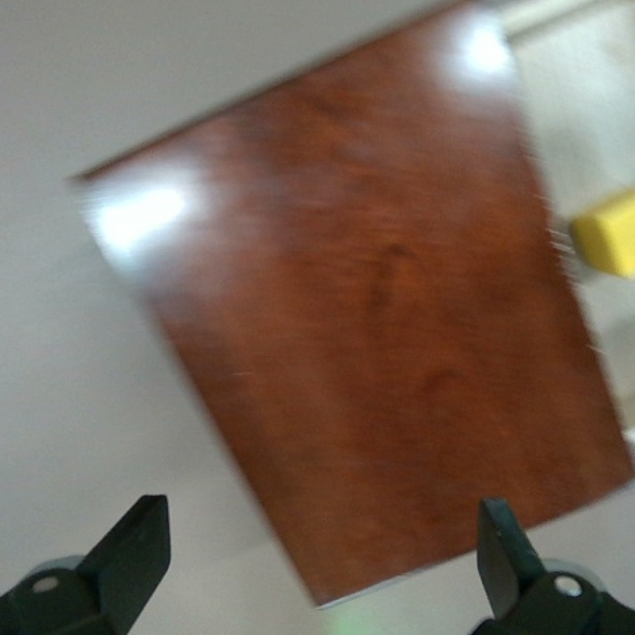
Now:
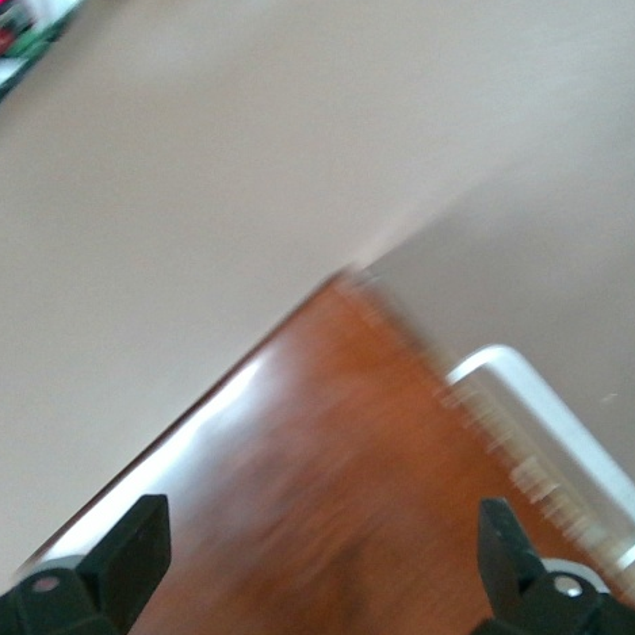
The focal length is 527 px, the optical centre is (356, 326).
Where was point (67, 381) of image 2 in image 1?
[88, 75]
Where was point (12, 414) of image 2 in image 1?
[17, 91]
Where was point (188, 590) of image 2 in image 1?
[237, 246]
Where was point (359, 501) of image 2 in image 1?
[417, 209]
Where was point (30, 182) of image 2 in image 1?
out of view
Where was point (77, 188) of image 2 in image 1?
out of view
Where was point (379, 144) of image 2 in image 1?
out of view
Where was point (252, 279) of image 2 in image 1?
[314, 37]
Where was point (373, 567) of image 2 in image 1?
[407, 271]
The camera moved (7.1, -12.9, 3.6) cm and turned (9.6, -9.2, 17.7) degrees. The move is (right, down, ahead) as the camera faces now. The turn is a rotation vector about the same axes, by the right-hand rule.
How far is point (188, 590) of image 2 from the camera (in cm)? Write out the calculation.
Same point in image 1: (237, 246)
Lens distortion: small
Without the rotation = (237, 246) rotated by (-9.6, 9.2, -17.7) degrees = (318, 360)
Parallax in y = 360 - 590 = -230 px
Pixels from centre = 360 - 326 = 34 px
Depth = (focal length * move down - pixels from centre * move ahead) / parallax = (527 * (-12.9) - 34 * 3.6) / (-230) = (-6798.3 - 122.4) / (-230) = -6920.7 / (-230) = 30.1 cm
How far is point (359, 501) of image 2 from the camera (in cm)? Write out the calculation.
Same point in image 1: (417, 209)
Lens distortion: small
Without the rotation = (417, 209) rotated by (-9.6, 9.2, -17.7) degrees = (476, 270)
Parallax in y = 270 - 501 = -231 px
Pixels from centre = 270 - 326 = -56 px
Depth = (focal length * move down - pixels from centre * move ahead) / parallax = (527 * (-12.9) - (-56) * 3.6) / (-231) = (-6798.3 - (-201.6)) / (-231) = -6596.7 / (-231) = 28.6 cm
